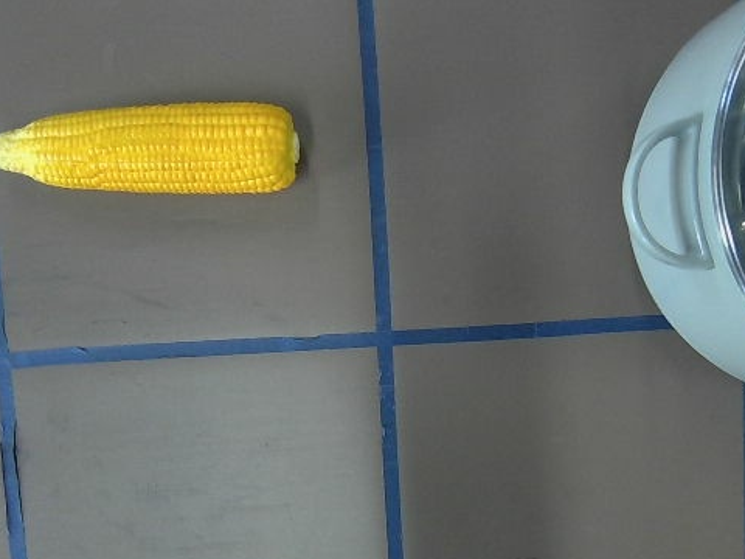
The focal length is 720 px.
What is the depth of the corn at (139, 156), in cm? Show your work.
Actual size ≈ 4.7 cm
Edges: (139, 107), (139, 191)
Size in the image = 191 - 107 = 84 px
Distance from the camera = focal length · actual size / size in the image = 720 · 4.7 / 84 = 40.3 cm
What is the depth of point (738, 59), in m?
0.330
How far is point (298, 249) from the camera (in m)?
0.453
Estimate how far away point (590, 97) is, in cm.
45.5
